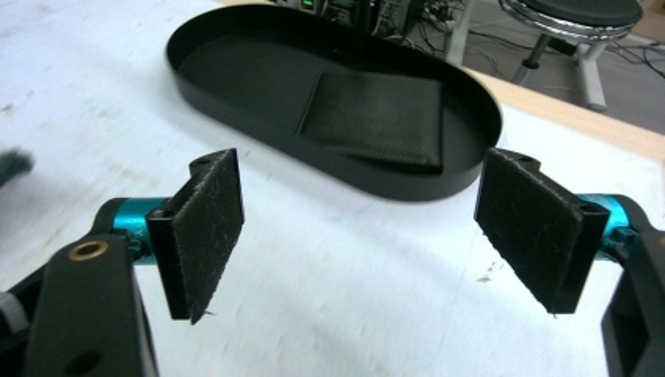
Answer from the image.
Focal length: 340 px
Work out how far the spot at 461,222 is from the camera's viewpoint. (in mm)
236 mm
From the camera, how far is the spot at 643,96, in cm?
147.2 cm
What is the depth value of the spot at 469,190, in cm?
25.3 cm
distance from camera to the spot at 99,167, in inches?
9.6 in
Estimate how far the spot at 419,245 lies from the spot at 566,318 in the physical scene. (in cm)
9.3 cm
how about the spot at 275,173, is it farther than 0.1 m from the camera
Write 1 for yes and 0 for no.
1
